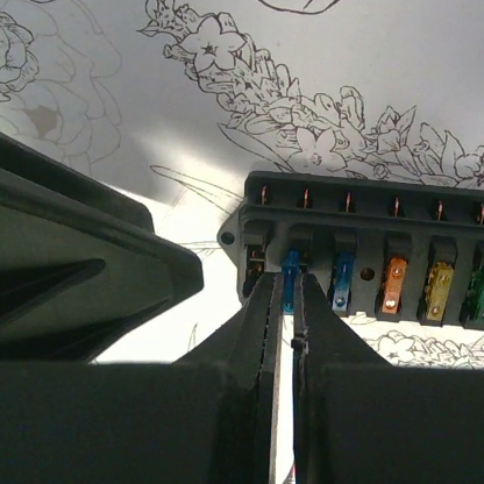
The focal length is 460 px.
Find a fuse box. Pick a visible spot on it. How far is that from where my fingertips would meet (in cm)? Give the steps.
Where the fingertips would meet: pixel (275, 285), depth ≈ 14.9 cm
Fuse box: pixel (399, 250), depth ≈ 14.9 cm
Ahead = object depth − fingertip depth = 14.9 − 14.9 = 0.0 cm
Right of the fingertips ≈ 4.0 cm
Down from the fingertips ≈ -1.1 cm
Total distance = √(ahead² + right² + down²) = √(0.0² + 4.0² + (-1.1)²) = 4.1 cm
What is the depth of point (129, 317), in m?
0.130
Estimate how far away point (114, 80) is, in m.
0.168
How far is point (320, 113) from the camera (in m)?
0.167
